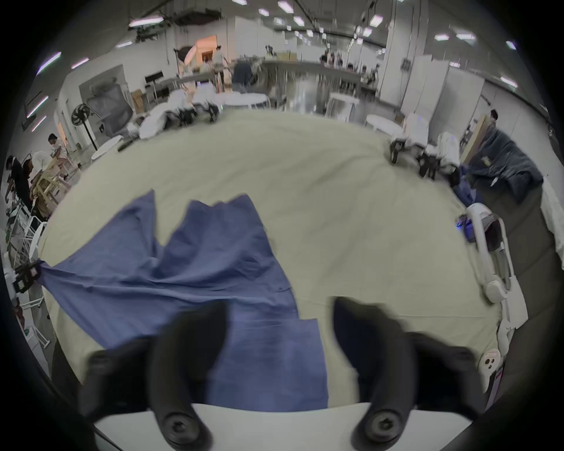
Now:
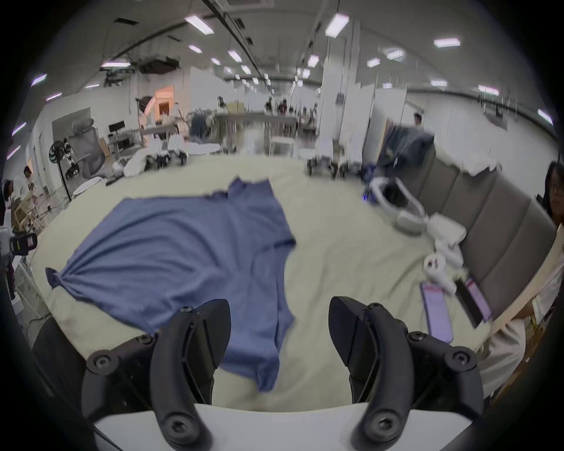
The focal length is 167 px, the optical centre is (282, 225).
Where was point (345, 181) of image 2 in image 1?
[436, 185]
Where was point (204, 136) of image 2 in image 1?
[250, 83]
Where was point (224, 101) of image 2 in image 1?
[273, 50]
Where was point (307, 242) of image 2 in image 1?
hidden
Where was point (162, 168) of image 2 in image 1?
[185, 127]
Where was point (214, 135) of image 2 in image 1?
[261, 83]
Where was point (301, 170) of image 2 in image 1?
[381, 153]
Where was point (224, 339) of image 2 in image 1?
on the gripper
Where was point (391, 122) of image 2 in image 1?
[489, 119]
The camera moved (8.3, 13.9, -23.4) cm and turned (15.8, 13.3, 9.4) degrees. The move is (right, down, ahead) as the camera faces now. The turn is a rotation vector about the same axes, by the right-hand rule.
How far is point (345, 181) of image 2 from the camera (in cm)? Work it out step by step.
Same point in image 1: (436, 185)
Lens distortion: too large to triangulate
Depth ≈ 77.1 cm
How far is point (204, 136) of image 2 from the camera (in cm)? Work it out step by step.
Same point in image 1: (250, 83)
Lens distortion: too large to triangulate
Depth ≈ 204.4 cm
